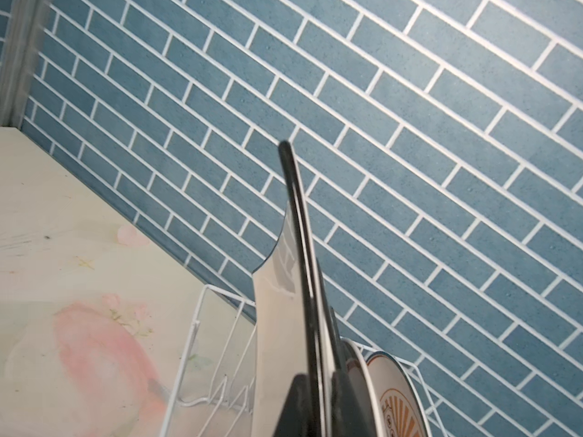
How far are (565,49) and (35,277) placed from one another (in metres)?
0.69

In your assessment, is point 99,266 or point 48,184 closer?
point 99,266

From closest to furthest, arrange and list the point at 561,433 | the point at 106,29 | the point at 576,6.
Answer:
1. the point at 576,6
2. the point at 561,433
3. the point at 106,29

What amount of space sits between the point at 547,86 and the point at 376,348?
41.6 cm

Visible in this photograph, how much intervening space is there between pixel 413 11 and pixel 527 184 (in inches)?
10.12

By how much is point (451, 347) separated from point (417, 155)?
275 millimetres

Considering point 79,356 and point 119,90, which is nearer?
point 79,356

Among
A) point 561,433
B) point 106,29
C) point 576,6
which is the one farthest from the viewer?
point 106,29

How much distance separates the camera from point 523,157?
37.8 cm

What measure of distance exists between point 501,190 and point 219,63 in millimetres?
448

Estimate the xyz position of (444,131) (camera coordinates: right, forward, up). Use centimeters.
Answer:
(20.8, 40.3, 11.0)

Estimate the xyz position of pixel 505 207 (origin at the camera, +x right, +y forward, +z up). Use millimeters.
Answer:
(289, 396, 13)

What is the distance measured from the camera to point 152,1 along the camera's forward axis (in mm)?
512

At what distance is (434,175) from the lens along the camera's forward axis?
16.48 inches

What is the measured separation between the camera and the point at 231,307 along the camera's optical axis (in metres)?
0.54

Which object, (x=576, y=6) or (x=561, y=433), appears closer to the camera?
(x=576, y=6)

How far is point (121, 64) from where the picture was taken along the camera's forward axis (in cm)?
55.6

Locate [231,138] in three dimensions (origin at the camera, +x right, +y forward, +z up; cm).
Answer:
(-9.4, 51.2, 12.1)

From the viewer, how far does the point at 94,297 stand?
1.410ft

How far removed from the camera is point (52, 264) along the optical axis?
0.44 metres

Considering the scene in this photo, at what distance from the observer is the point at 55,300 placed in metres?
0.40

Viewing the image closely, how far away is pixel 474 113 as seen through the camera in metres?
0.39

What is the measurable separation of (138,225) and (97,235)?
0.10 m
